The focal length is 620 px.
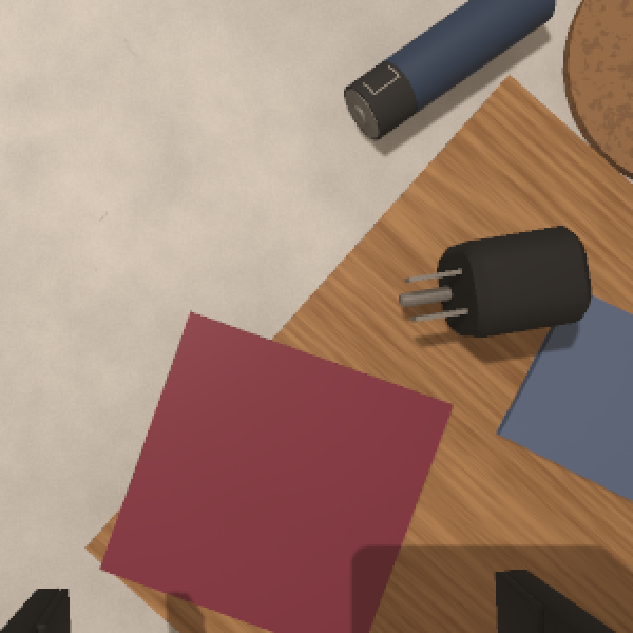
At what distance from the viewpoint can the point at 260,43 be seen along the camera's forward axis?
8.92 inches

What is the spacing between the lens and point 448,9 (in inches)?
9.28

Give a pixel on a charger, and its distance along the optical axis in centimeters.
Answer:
(509, 283), 19.8 centimeters

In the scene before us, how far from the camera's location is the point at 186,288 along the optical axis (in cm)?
22.3

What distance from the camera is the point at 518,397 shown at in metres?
0.236

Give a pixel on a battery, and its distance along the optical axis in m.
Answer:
[450,51], 0.214 m

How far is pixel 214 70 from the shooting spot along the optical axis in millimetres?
224

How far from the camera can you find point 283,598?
0.225 m

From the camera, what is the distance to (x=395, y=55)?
216mm

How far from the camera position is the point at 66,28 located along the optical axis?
21.7 cm

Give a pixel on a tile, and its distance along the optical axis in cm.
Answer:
(275, 486), 22.4 cm
